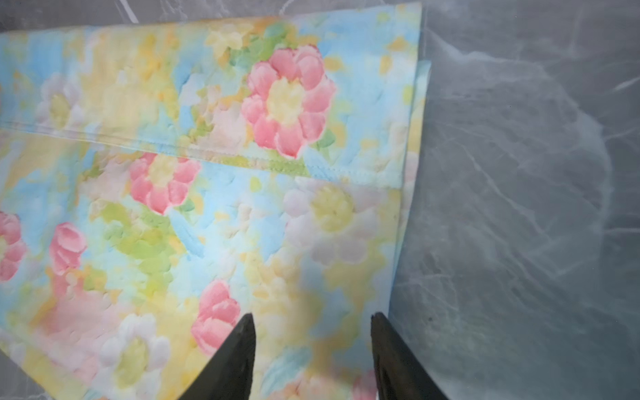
Determine the distance from point (223, 393) to point (151, 237). Use cm.
About 10.1 cm
Distance of point (221, 103) from the lens in cm?
About 11.8 cm
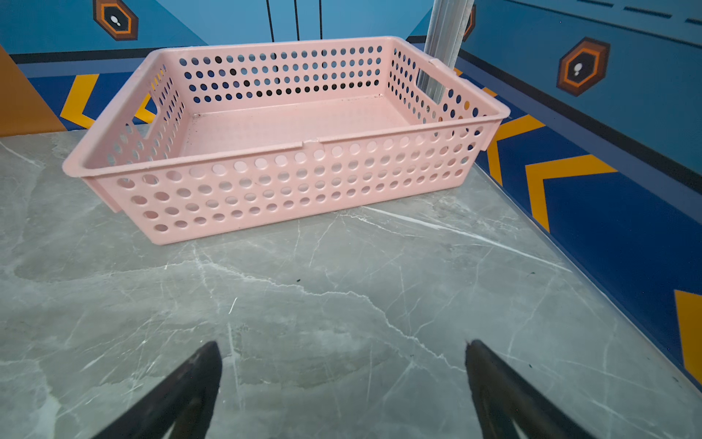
Determine the distance from point (591, 241) to point (518, 158). Use cm.
About 11.8 cm
Distance of point (591, 241) from the lens in cm?
About 25.4 cm
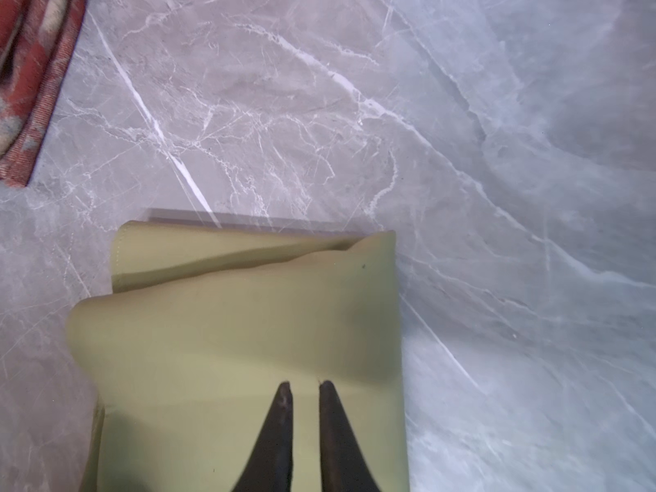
Determine the distance from point (418, 158) to point (23, 191). Use cm.
About 34.7 cm
Distance of point (418, 158) from the lens in cm?
About 17.4 cm
